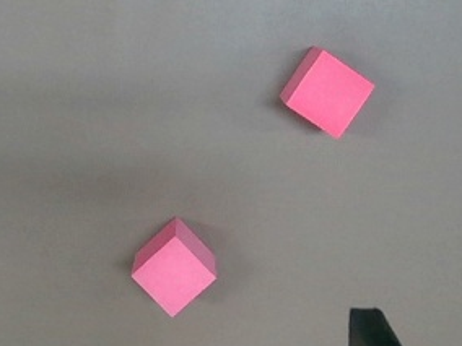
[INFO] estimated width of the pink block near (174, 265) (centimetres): 6.9
